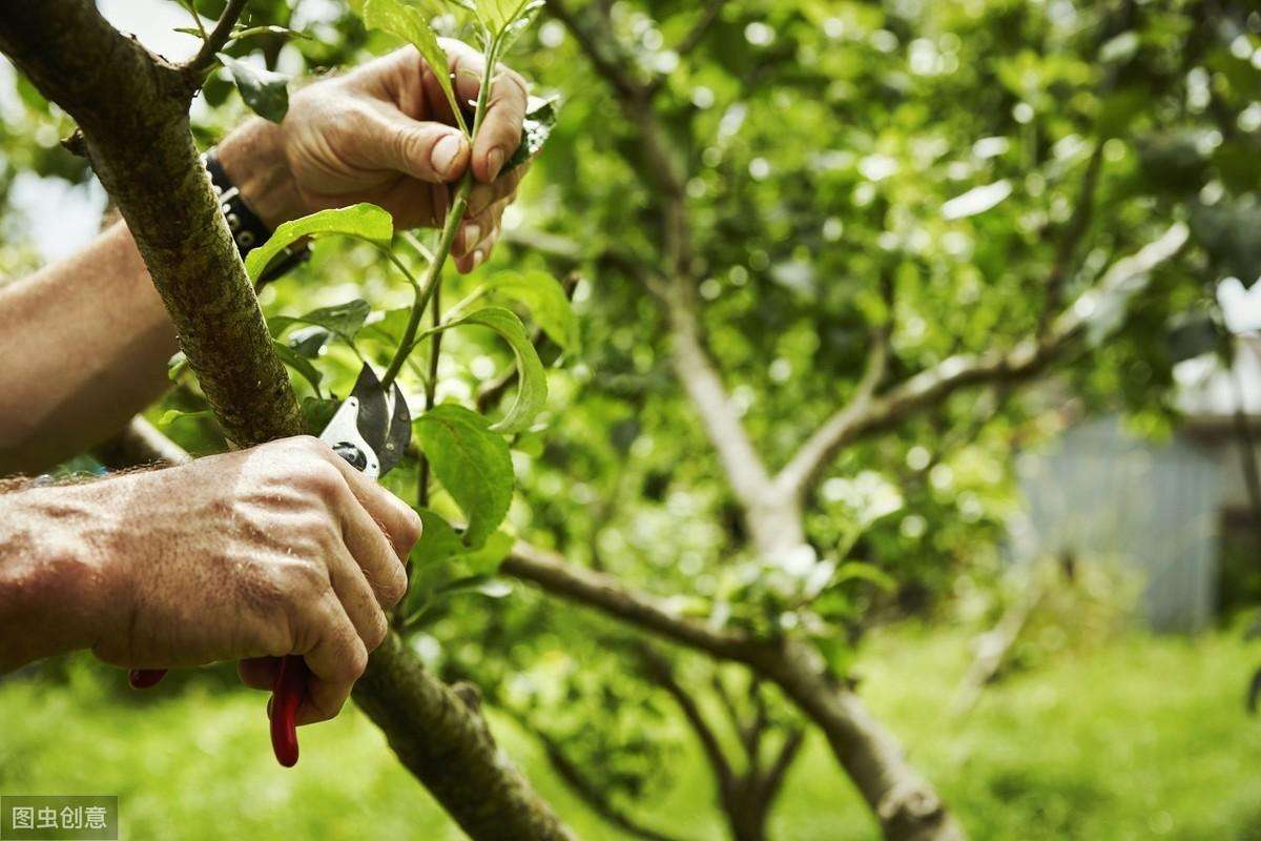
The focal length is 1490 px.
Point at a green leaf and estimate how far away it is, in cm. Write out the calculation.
Position in the image: (468, 466)
Endpoints: (441, 405), (496, 527)
Span in pixels = √((496 − 441)² + (527 − 405)²) = 134 px
Real span ≈ 4.3 cm
Depth = focal length × real span ÷ span in pixels = 1490 × 4.3 ÷ 134 = 47.8 cm
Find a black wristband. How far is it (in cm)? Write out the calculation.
Position in the image: (248, 223)
Endpoints: (202, 156), (285, 271)
Span in pixels = √((285 − 202)² + (271 − 156)²) = 142 px
Real span ≈ 5.3 cm
Depth = focal length × real span ÷ span in pixels = 1490 × 5.3 ÷ 142 = 55.6 cm
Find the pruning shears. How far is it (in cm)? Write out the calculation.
Position in the image: (368, 454)
Endpoints: (277, 760), (395, 386)
Span in pixels = √((395 − 277)² + (760 − 386)²) = 392 px
Real span ≈ 11.9 cm
Depth = focal length × real span ÷ span in pixels = 1490 × 11.9 ÷ 392 = 45.2 cm
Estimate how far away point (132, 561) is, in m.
0.391
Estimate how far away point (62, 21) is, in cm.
34.6
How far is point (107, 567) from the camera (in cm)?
39.0
